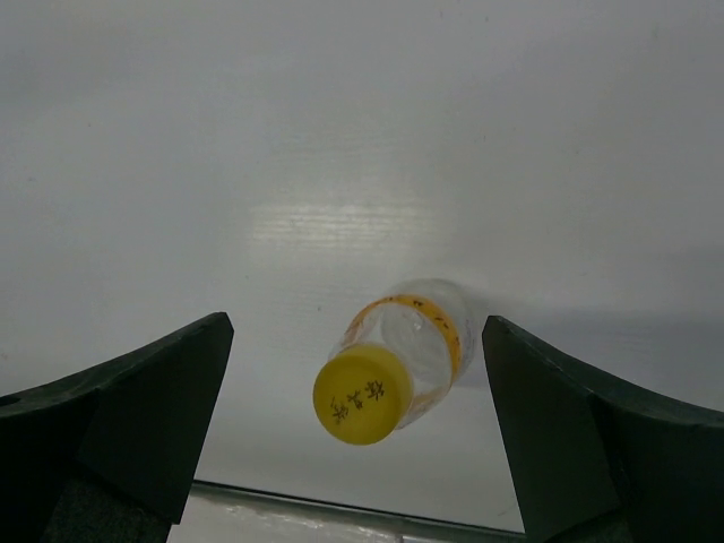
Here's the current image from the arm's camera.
**Depth estimate for the spot at (204,230), please. [mm]**
330 mm.

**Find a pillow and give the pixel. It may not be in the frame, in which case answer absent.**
absent

**Where in the image can you see the short orange-capped bottle? It may not be in the frame, in which case answer absent.**
(398,360)

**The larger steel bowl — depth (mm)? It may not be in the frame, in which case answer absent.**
absent

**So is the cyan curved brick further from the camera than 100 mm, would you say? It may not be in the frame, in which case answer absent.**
absent

